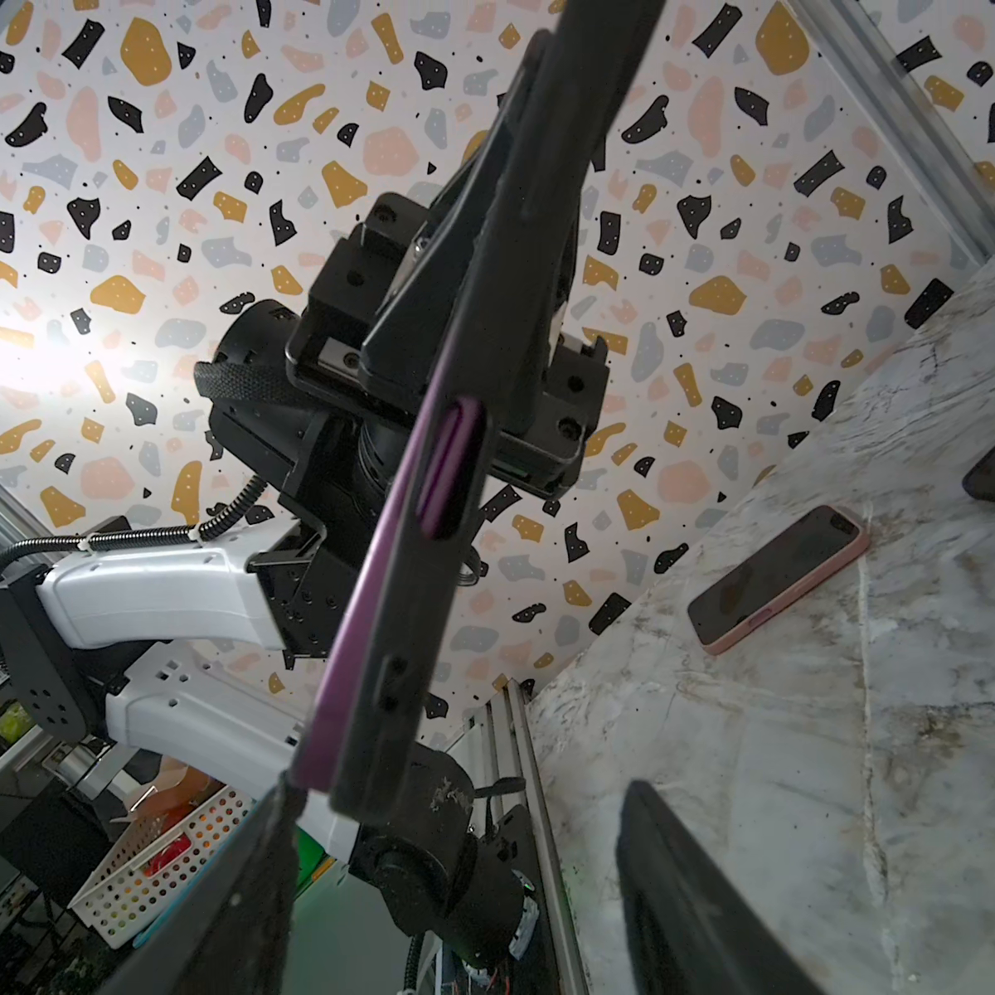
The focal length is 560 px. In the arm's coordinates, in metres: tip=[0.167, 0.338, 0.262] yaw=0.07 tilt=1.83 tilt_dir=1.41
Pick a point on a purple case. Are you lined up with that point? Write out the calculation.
Purple case: at (406, 551)
Going straight down, the gripper lands: below the picture
Error right in the picture ≈ 0.024 m
Error up in the picture ≈ -0.010 m (measured in the arm's xy plane; from this camera angle, the point appears above the landing spot)
Picture right, in the arm's axes = (cos(yaw), sin(yaw)) = (cos(0.07), sin(0.07)) = (0.998, 0.070)
Picture up, in the arm's axes = (-sin(yaw), cos(yaw)) = (-0.070, 0.998)
Move = error right × picture right + error up × picture up = 0.024 × (0.998, 0.070) + (-0.010) × (-0.070, 0.998) = (0.025, -0.008) m
Target = tip + move = (0.167, 0.338) + (0.025, -0.008) = (0.192, 0.330) m
Length of the move = √(0.025² + (-0.008)²) = 0.026 m
Lined up (within 0.02 m)? 0.026 ≥ 0.02, so no
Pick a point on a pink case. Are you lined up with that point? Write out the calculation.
Pink case: at (779, 578)
Going straight down, the gripper lands: below the picture
Error right in the picture ≈ 0.156 m
Error up in the picture ≈ 0.353 m
Picture right, in the arm's axes = (cos(yaw), sin(yaw)) = (cos(0.07), sin(0.07)) = (0.998, 0.070)
Picture up, in the arm's axes = (-sin(yaw), cos(yaw)) = (-0.070, 0.998)
Move = error right × picture right + error up × picture up = 0.156 × (0.998, 0.070) + 0.353 × (-0.070, 0.998) = (0.131, 0.363) m
Target = tip + move = (0.167, 0.338) + (0.131, 0.363) = (0.298, 0.701) m
Length of the move = √(0.131² + 0.363²) = 0.386 m
Lined up (within 0.02 m)? 0.386 ≥ 0.02, so no
